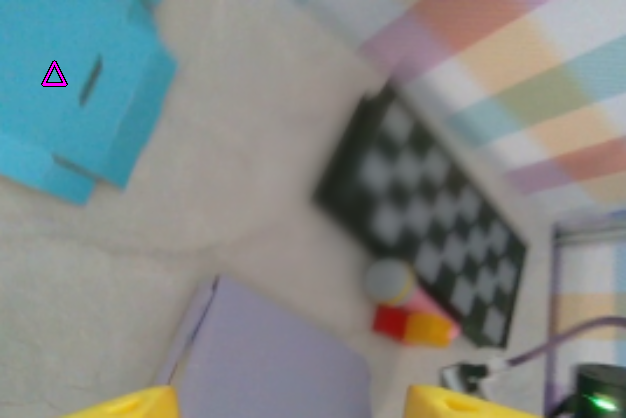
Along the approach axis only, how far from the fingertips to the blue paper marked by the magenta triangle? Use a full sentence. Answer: The approach depth from the fingertips to the blue paper marked by the magenta triangle is about 254 mm.
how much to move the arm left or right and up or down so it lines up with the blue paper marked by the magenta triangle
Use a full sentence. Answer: The alignment correction needed for the blue paper marked by the magenta triangle in the gripper's frame is 170 mm left and 60 mm up.
